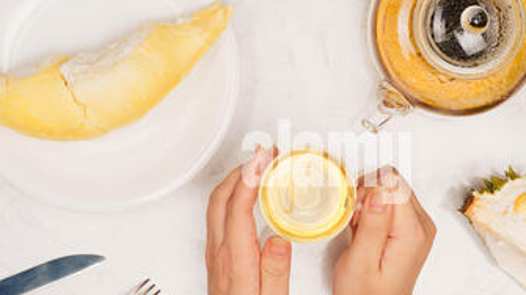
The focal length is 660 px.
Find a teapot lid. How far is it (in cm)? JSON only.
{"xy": [468, 22], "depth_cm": 45.9}
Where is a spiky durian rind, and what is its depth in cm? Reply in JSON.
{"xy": [512, 176], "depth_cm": 53.3}
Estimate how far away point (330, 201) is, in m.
0.485
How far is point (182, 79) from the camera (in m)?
0.495
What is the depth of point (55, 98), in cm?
46.5
